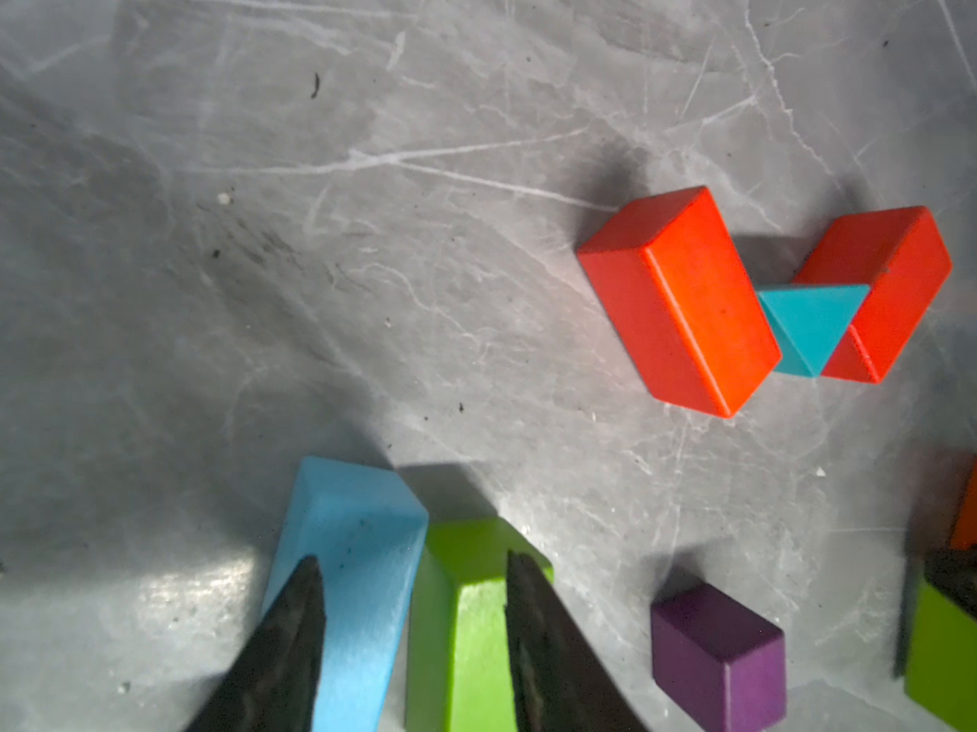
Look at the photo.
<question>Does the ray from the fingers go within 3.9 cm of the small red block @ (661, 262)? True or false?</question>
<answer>False.</answer>
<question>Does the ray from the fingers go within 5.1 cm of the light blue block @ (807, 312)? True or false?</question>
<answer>False.</answer>
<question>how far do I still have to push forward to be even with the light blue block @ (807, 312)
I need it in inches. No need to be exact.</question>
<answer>3 in.</answer>
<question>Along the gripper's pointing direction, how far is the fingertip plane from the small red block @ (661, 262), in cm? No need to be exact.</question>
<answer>6 cm.</answer>
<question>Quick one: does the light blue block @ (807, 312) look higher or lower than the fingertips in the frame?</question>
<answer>Higher.</answer>
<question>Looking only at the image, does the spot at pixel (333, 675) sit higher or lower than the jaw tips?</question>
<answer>Lower.</answer>
